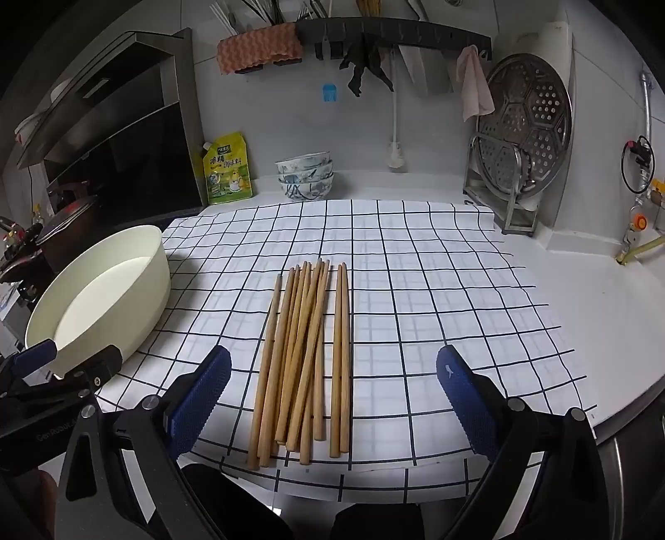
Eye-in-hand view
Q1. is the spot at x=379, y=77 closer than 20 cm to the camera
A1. No

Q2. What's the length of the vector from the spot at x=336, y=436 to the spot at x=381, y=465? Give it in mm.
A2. Approx. 42 mm

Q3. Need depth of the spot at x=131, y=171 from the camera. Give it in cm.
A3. Approx. 49.2 cm

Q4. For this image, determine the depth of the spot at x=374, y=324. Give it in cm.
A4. Approx. 26.0 cm

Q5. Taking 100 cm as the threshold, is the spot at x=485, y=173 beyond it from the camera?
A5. No

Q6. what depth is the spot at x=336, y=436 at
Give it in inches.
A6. Approx. 6.6 in

